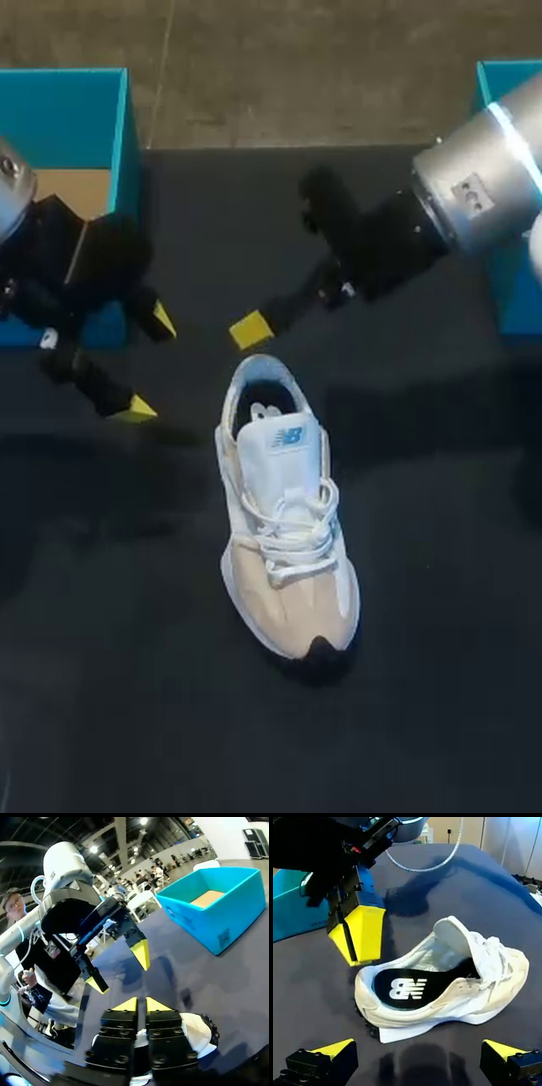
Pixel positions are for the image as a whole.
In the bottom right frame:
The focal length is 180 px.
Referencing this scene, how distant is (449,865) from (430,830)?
116.1 centimetres

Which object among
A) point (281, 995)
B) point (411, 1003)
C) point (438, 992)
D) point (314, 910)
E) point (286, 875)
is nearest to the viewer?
point (411, 1003)

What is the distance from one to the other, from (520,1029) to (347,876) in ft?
1.059

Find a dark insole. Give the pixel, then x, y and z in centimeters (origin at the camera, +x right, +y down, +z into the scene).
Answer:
(405, 990), at (-0.2, 5.0, 22.0)

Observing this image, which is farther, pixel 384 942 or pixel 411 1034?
pixel 384 942

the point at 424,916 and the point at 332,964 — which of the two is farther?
the point at 424,916

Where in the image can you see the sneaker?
[446,981]

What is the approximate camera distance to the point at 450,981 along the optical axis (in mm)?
247

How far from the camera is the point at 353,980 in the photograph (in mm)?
324

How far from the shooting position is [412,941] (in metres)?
0.375

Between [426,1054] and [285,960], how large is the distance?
40.8cm

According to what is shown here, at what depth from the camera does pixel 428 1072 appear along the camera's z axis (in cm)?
20.9

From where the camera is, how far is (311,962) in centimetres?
36.7

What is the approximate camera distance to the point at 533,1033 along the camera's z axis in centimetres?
22.2

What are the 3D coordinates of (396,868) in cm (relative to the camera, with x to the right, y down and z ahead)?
(-4.7, -33.2, 64.4)

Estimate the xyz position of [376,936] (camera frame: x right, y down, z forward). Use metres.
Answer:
(-0.022, -0.011, 0.128)

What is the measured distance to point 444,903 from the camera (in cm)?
46.1

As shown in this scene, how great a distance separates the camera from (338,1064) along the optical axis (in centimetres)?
7.0

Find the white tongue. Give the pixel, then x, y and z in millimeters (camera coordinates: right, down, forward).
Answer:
[455,934], at (54, -20, 197)

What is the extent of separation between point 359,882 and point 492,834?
91.72 inches
